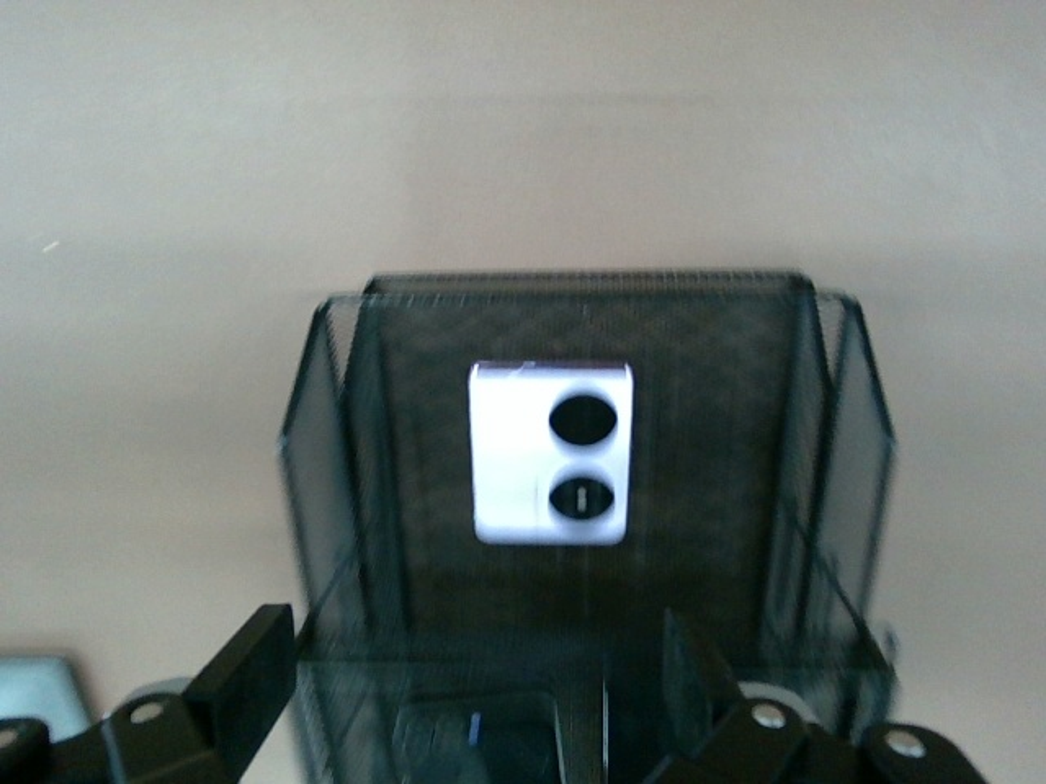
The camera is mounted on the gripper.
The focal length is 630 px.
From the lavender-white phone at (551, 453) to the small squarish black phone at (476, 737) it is 15.8 centimeters.
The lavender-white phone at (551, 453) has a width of 9.5 centimeters.
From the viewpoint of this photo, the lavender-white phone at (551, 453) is 37.9 centimeters away.
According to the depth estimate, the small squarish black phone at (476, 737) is 28.1 centimeters from the camera.
